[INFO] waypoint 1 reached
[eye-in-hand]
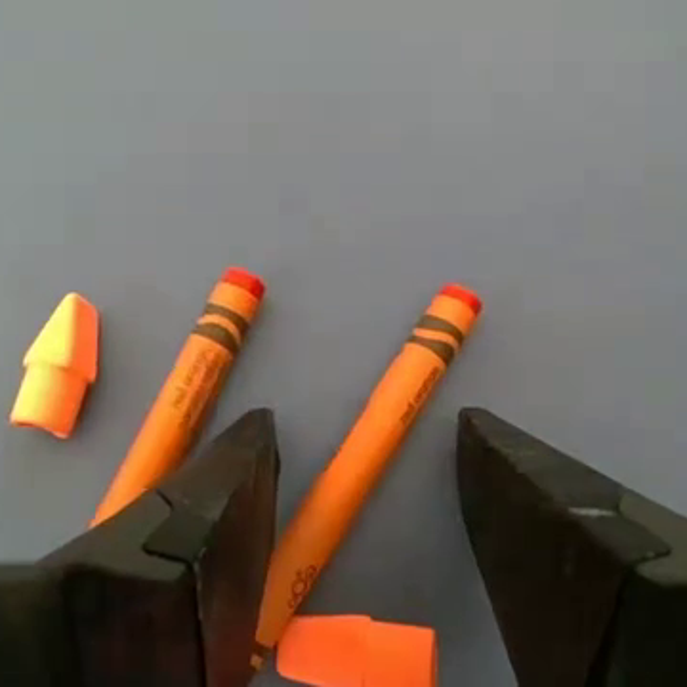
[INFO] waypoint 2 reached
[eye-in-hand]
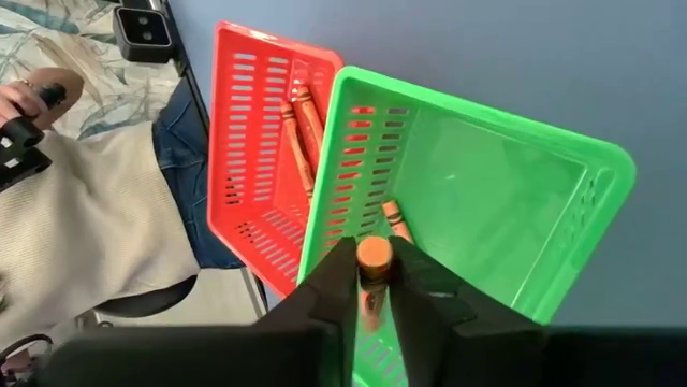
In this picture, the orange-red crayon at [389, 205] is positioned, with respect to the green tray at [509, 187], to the left.
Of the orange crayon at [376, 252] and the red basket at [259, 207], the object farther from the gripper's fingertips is the red basket.
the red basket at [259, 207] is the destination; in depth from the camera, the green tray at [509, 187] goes farther
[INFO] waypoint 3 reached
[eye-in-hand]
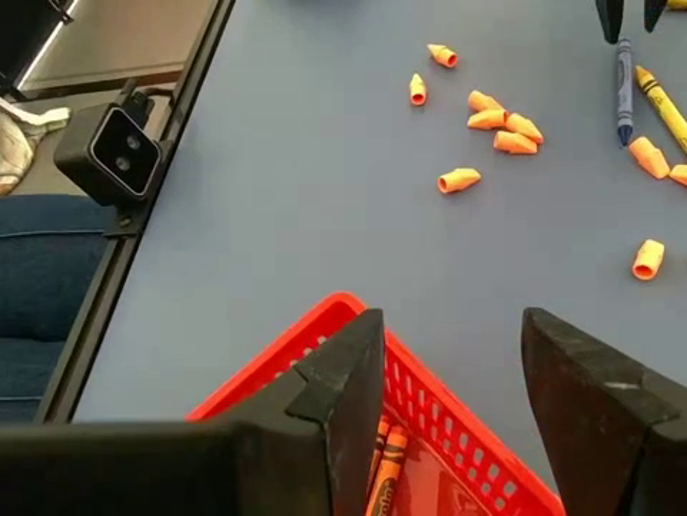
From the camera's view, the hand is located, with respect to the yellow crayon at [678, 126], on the left.
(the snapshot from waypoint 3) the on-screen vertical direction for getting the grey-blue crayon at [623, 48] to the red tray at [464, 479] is down
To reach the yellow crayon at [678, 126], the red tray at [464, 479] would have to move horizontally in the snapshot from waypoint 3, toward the right.
